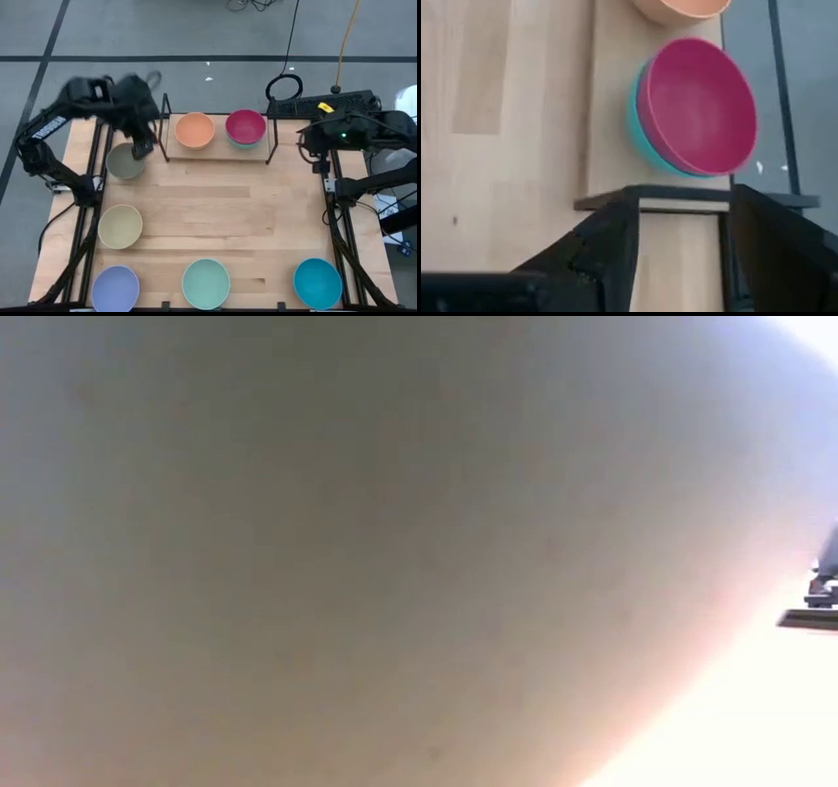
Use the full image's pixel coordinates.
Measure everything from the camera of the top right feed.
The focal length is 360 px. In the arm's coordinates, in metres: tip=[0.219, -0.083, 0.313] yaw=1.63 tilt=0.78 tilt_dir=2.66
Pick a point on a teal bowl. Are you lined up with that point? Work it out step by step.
Teal bowl: pixel (632, 118)
Spot straight below the gripper: (519, 230)
Gap right in the picture ≈ 0.086 m
Gap up in the picture ≈ 0.111 m
Picture right, in the arm's axes = (cos(yaw), sin(yaw)) = (cos(1.63), sin(1.63)) = (-0.059, 0.998)
Picture up, in the arm's axes = (-sin(yaw), cos(yaw)) = (-0.998, -0.059)
Move = gap right × picture right + gap up × picture up = 0.086 × (-0.059, 0.998) + 0.111 × (-0.998, -0.059) = (-0.116, 0.079) m
Goal = tip + move = (0.219, -0.083) + (-0.116, 0.079) = (0.103, -0.004) m
Distance to move = √((-0.116)² + 0.079²) = 0.140 m
Lined up (within 0.02 m)? 0.140 ≥ 0.02, so no
